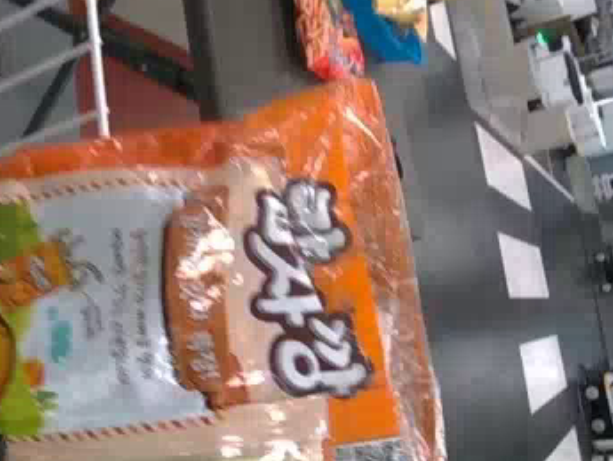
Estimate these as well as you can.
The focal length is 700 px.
[request] Tell me whether pixel [464, 191] is closer to the camera than pixel [384, 182].
[reply] No
[request] What's the distance from my viewpoint to pixel [484, 97]? Roughly is fine.
[reply] ~5.79 m
[request] What's the z-distance of pixel [198, 319] from the camera? Roughly is fine.
[reply] ~0.18 m
